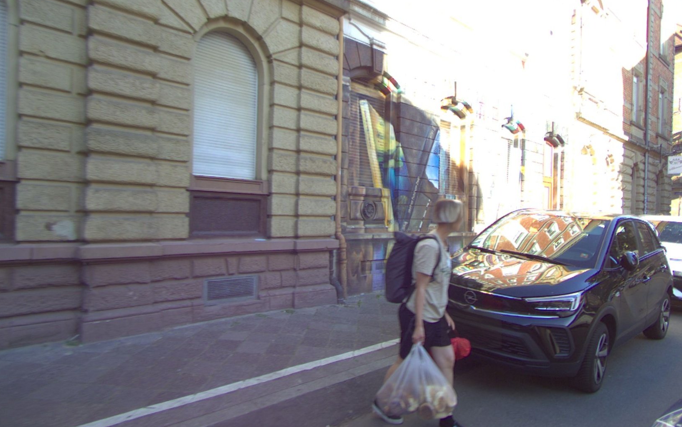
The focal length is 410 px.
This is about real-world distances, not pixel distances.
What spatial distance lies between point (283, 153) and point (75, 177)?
2.60 metres

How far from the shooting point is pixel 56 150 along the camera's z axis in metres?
4.34

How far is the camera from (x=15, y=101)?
4.16 m

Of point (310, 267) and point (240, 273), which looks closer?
point (240, 273)

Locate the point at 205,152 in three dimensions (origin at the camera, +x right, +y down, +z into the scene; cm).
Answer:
(-183, -79, 558)

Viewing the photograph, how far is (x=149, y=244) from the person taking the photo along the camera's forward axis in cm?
470

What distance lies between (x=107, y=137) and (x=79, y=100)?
20.2 inches

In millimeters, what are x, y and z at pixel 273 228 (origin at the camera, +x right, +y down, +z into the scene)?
(-965, 215, 5905)

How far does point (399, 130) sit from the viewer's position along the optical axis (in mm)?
7985

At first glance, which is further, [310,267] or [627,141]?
[627,141]

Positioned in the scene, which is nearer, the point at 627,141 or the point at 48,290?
the point at 48,290

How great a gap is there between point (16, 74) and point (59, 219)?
1.45 metres

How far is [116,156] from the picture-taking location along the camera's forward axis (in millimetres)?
4513

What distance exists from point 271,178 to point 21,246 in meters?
2.94

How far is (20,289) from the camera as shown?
13.5 feet

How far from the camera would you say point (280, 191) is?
5970mm

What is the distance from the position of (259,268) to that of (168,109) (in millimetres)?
2285

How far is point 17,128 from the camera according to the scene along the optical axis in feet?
13.6

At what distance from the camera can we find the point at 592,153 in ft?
48.1

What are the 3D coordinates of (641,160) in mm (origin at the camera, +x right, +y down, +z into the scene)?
(13193, -2248, 18404)

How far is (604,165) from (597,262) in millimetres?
13342

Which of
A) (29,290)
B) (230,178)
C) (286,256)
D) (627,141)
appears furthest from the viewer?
(627,141)

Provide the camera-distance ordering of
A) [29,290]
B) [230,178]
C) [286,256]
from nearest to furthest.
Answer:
1. [29,290]
2. [230,178]
3. [286,256]
